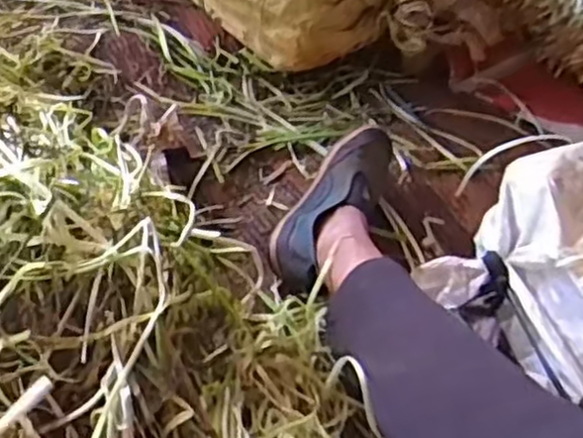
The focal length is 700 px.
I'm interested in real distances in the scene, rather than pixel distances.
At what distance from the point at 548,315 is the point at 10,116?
600 mm

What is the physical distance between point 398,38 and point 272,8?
0.18 metres

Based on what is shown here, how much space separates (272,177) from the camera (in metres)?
0.95

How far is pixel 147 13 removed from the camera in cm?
105.7

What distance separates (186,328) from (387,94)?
54.8cm

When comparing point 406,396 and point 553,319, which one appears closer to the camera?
point 406,396

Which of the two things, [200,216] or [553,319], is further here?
[200,216]

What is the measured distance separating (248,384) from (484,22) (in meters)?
0.61

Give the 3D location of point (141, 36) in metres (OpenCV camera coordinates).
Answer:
(-0.227, -0.278, 1.030)

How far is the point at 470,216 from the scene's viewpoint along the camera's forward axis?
95.5 centimetres

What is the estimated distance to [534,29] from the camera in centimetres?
121.9

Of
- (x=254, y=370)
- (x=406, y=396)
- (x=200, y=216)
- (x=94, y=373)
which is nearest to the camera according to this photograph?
(x=94, y=373)

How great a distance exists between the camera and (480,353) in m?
0.63

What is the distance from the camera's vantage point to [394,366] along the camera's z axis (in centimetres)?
64.1

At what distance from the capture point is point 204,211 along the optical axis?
880 mm

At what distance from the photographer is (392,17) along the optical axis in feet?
3.32

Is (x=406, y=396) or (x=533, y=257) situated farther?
(x=533, y=257)

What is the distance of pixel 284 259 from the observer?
2.714 feet

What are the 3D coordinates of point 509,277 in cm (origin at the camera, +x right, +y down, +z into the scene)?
(21.3, 5.6, 81.3)

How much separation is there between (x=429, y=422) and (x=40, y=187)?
1.205ft

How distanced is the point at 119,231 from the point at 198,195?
28.6 cm

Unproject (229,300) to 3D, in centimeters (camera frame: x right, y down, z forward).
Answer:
(-6.8, 8.3, 74.0)

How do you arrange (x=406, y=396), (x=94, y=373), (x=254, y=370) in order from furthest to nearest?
(x=254, y=370)
(x=406, y=396)
(x=94, y=373)
